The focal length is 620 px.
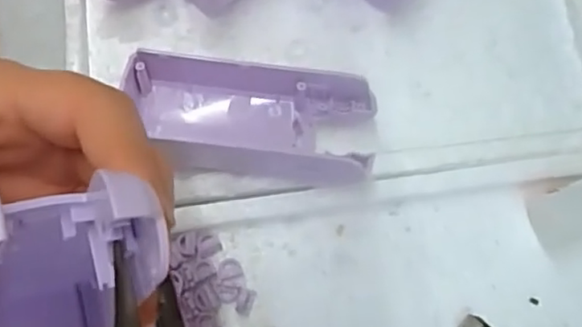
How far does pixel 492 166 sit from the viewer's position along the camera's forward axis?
28.1 centimetres

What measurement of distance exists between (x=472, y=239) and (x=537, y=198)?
0.04 metres

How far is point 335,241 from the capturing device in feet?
0.91

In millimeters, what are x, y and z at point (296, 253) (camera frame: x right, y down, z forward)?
(2, 39, 276)

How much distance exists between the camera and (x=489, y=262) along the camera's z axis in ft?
0.92

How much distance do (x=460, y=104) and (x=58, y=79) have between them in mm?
191

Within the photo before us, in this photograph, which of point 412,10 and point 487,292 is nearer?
point 487,292

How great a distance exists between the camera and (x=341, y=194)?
27.7 centimetres

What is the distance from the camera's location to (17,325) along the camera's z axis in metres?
0.21

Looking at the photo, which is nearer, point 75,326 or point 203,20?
point 75,326

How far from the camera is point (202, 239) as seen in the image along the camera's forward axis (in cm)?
27.2

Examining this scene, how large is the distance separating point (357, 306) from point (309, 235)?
1.42 inches

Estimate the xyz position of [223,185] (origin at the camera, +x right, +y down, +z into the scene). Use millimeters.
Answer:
(-30, 9, 272)

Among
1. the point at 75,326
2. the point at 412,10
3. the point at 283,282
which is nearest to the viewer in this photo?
the point at 75,326

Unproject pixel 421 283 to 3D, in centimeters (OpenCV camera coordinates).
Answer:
(5.6, 5.1, 27.5)

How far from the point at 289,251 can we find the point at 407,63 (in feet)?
0.35

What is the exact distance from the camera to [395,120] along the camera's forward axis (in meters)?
0.29

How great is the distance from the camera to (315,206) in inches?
10.85

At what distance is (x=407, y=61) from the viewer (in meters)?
0.30

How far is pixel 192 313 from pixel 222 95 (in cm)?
9.8

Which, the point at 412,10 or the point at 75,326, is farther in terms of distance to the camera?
the point at 412,10

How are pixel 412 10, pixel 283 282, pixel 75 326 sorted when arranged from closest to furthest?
pixel 75 326
pixel 283 282
pixel 412 10

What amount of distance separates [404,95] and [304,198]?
0.231 ft
